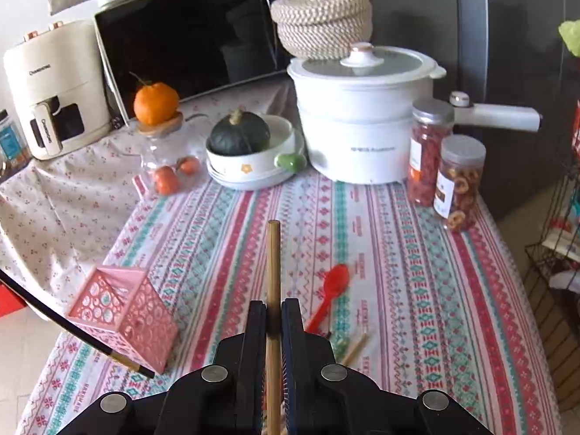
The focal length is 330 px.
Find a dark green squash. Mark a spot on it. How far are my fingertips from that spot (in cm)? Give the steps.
Where the fingertips would meet: pixel (276, 310), depth ≈ 12.9 cm
Dark green squash: pixel (241, 132), depth ≈ 51.1 cm
Ahead = object depth − fingertip depth = 51.1 − 12.9 = 38.2 cm
Right of the fingertips ≈ -5.3 cm
Down from the fingertips ≈ -17.9 cm
Total distance = √(ahead² + right² + down²) = √(38.2² + (-5.3)² + (-17.9)²) = 42.5 cm
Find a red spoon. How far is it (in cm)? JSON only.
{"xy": [336, 279], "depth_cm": 37.0}
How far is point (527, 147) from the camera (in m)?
0.671
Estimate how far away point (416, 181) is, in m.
0.434
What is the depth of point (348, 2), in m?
0.401
